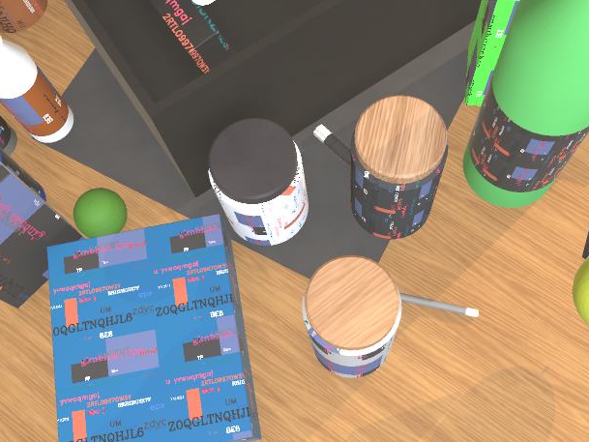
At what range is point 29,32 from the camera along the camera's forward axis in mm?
790

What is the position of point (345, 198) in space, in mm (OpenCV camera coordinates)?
(50, -22, 696)

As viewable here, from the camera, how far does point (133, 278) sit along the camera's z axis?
61.9 centimetres

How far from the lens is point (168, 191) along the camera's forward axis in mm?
712

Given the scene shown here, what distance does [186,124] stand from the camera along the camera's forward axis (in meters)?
0.586

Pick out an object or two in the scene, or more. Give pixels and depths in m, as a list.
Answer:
- jar (351, 314): 0.503 m
- ball (100, 213): 0.660 m
- plug (334, 143): 0.702 m

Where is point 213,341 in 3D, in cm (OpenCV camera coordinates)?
(-6.8, 10.1, 59.5)

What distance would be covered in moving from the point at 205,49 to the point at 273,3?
0.451 ft

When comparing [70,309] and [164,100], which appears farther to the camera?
[70,309]

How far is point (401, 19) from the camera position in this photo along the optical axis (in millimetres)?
656

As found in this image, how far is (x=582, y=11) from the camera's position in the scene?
0.434 m

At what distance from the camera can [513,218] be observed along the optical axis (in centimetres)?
67.8

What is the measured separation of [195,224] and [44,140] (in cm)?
21.8

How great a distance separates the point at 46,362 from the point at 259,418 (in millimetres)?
207

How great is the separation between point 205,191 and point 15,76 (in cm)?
20.1

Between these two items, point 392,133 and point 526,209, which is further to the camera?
point 526,209

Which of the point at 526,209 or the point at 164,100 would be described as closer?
the point at 164,100

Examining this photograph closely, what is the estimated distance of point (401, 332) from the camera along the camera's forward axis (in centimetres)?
65.0
